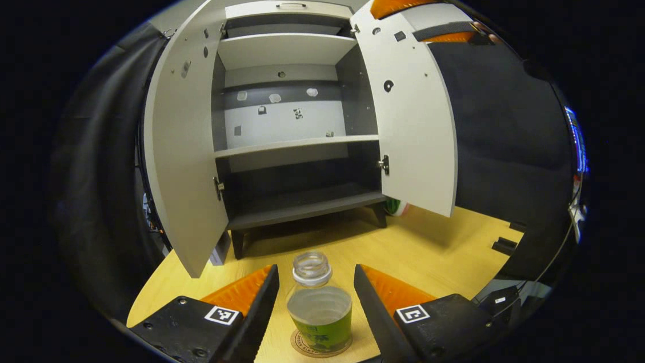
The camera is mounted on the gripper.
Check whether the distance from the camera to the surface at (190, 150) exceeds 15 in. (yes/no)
No
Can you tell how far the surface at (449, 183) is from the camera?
The camera sees the surface at (449, 183) at a depth of 11.4 in.
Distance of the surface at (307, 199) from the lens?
The range from the camera to the surface at (307, 199) is 22.3 in.
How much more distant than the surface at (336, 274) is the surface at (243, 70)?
From the viewpoint, the surface at (243, 70) is farther than the surface at (336, 274) by approximately 8.0 in.
